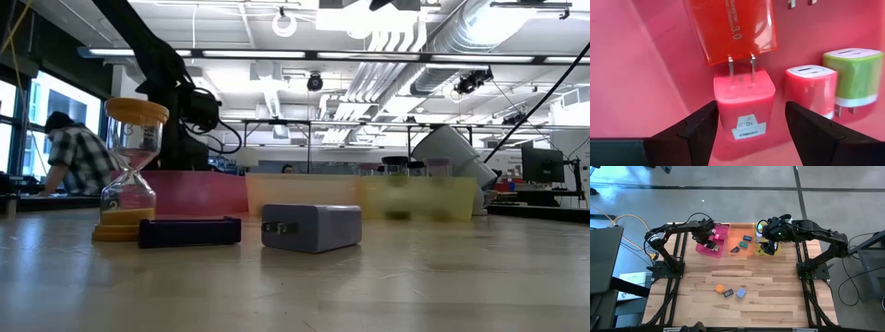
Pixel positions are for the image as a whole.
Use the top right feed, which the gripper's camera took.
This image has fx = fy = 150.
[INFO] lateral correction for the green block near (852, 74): Right.
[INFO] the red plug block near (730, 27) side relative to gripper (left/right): Left.
